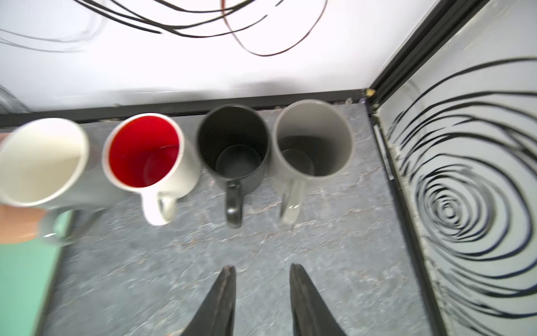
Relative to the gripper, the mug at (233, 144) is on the left.
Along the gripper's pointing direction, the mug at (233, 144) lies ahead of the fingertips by 0.20 meters.
